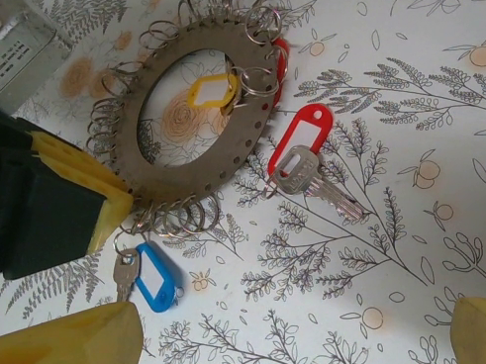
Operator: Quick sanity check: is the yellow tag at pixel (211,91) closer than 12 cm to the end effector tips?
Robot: No
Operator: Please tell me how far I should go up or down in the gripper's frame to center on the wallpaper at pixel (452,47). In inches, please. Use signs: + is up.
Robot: 1.8
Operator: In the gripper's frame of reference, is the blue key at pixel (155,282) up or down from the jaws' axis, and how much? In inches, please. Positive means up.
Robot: -3.2
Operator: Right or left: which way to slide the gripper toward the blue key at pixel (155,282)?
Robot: left
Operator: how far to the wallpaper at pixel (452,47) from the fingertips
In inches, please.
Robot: 6.1
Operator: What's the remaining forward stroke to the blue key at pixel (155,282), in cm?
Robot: 10.5
